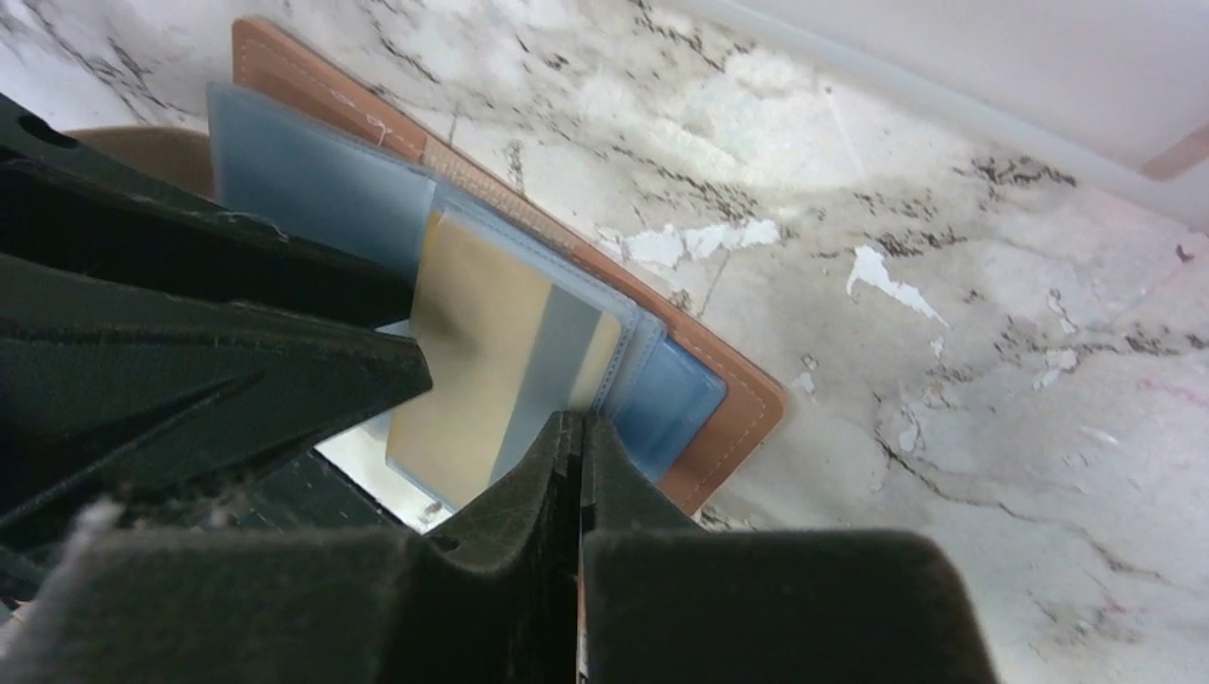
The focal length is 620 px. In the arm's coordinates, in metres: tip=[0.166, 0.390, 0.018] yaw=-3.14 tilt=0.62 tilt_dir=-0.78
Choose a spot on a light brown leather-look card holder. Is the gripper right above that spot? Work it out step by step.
Light brown leather-look card holder: pixel (283, 70)
Going straight down, the gripper lands at: (604, 405)
Error right in the image ≈ -0.086 m
Error up in the image ≈ 0.077 m
Image right, in the arm's axes = (cos(yaw), sin(yaw)) = (cos(-3.14), sin(-3.14)) = (-1.000, -0.002)
Image up, in the arm's axes = (-sin(yaw), cos(yaw)) = (0.002, -1.000)
Move = error right × image right + error up × image up = -0.086 × (-1.000, -0.002) + 0.077 × (0.002, -1.000) = (0.086, -0.077) m
Goal = tip + move = (0.166, 0.390) + (0.086, -0.077) = (0.252, 0.313) m
Distance to move = √(0.086² + (-0.077)²) = 0.115 m
Lined up (within 0.02 m)? 0.115 ≥ 0.02, so no
